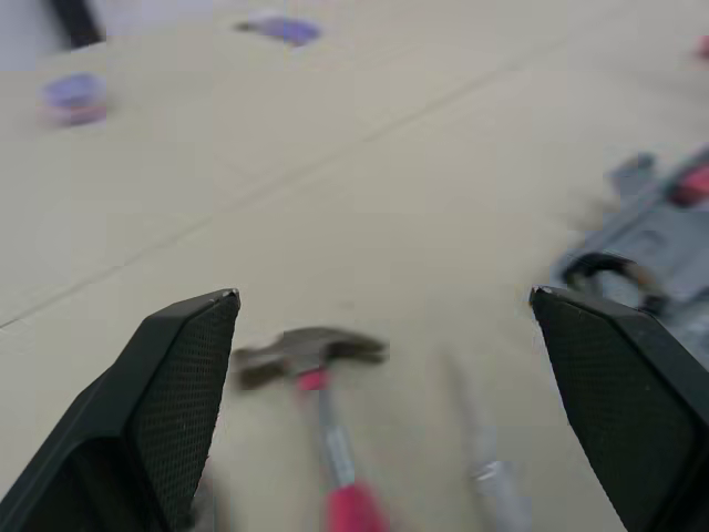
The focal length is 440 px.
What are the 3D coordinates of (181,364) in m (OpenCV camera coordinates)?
(-0.027, 0.016, 0.071)

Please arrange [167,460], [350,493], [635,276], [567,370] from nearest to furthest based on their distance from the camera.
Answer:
[167,460] → [567,370] → [350,493] → [635,276]

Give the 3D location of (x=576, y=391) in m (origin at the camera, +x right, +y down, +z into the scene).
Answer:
(0.046, 0.025, 0.085)

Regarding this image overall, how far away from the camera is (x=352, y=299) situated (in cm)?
23.5

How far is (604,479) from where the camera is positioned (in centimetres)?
7.5

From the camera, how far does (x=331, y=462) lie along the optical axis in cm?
17.3

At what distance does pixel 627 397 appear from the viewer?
0.224 feet

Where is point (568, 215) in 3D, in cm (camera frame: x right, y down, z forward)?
(14.1, -3.3, 27.3)

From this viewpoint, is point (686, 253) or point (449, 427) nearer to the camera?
point (449, 427)

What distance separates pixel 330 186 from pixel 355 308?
0.366 feet

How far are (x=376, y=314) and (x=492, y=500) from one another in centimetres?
10.0

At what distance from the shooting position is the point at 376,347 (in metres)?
0.214

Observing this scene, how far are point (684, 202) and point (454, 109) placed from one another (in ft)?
0.626

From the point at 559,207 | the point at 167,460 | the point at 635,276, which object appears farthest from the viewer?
the point at 559,207

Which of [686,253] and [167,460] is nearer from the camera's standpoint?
[167,460]

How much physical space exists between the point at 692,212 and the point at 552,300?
0.732ft

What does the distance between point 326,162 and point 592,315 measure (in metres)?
0.272

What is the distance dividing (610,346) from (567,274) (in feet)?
0.530

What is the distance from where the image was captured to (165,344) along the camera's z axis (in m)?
0.068

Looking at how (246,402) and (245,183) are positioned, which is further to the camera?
(245,183)

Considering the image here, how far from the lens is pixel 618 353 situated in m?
0.070

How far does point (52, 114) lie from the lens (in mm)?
403

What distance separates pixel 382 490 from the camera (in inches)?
6.71
